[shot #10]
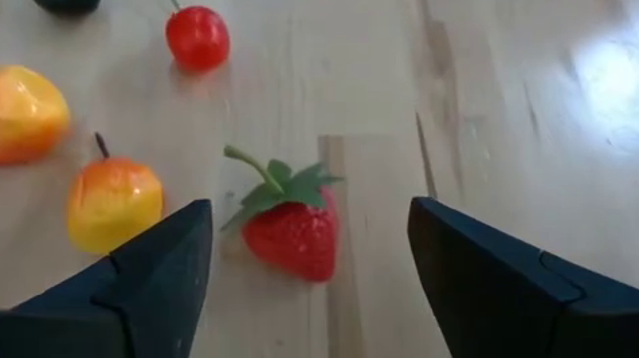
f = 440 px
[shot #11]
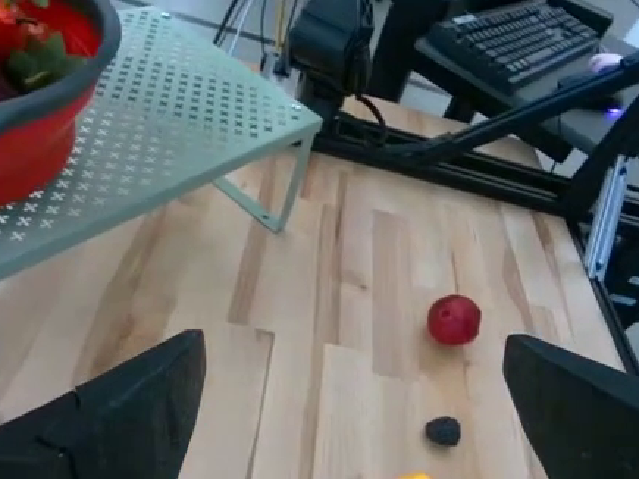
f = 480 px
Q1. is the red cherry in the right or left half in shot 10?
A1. left

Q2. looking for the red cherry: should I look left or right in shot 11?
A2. right

